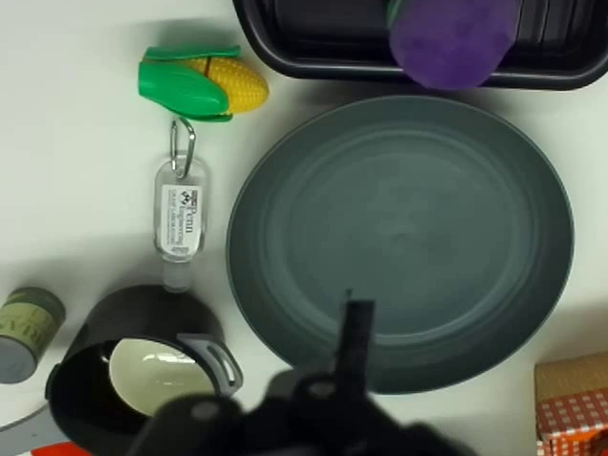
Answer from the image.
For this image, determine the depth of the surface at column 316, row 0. 448 mm
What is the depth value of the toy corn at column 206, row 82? 445 mm
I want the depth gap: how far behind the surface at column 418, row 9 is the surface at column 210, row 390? 174 mm
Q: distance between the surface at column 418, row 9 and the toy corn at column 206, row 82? 142 mm
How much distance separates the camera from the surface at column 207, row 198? 522 mm
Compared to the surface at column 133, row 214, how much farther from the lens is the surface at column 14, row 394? 89 mm
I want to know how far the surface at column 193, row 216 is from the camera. 513 mm
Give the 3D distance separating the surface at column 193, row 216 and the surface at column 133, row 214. 50 mm
